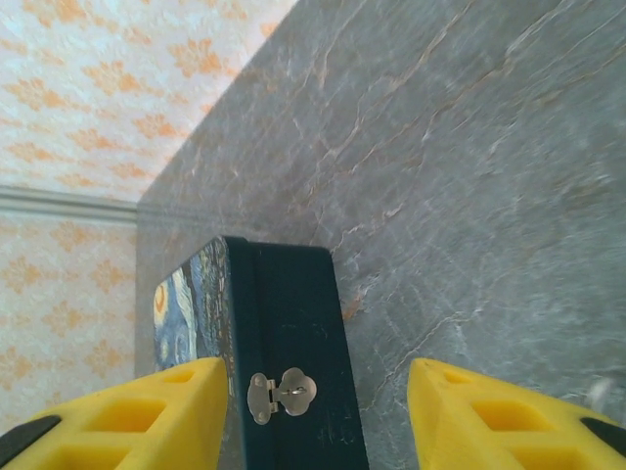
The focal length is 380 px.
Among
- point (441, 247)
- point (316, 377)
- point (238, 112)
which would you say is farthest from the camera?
point (238, 112)

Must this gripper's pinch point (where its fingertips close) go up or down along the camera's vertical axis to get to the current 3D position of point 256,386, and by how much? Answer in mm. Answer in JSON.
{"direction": "down", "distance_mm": 39}

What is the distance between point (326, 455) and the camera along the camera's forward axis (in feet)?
0.635

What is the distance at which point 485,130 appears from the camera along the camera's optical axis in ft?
0.563

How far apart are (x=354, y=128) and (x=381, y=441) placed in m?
0.181

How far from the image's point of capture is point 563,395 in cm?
13.9

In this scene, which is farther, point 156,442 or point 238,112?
point 238,112

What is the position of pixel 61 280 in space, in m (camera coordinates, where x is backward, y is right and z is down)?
(-0.631, -0.426, 0.081)

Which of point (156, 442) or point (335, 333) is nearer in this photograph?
point (156, 442)

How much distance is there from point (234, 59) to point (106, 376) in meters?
0.552

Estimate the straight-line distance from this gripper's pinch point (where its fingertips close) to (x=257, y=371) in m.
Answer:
0.103

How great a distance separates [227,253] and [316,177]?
0.095 meters

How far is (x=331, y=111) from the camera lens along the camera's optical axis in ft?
0.857

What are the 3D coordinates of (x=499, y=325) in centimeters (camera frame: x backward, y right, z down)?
(-16.0, 7.7, 3.9)

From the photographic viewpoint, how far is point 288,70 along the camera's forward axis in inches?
12.23

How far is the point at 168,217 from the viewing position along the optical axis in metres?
0.525

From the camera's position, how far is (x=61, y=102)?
1.394 feet

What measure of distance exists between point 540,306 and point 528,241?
2.6 centimetres

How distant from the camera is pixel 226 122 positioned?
1.307 feet

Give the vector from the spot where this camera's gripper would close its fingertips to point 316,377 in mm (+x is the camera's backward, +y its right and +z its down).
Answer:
(-113, -1, 43)

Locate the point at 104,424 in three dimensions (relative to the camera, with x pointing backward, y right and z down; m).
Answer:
(-0.066, -0.037, 0.034)

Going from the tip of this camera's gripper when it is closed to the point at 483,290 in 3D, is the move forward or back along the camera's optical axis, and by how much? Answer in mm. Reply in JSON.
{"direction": "forward", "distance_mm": 73}

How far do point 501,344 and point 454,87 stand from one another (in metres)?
0.121

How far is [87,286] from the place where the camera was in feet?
2.141

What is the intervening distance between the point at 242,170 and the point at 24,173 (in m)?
0.424

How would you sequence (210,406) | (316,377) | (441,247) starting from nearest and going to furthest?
(210,406) → (441,247) → (316,377)

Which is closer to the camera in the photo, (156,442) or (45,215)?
(156,442)
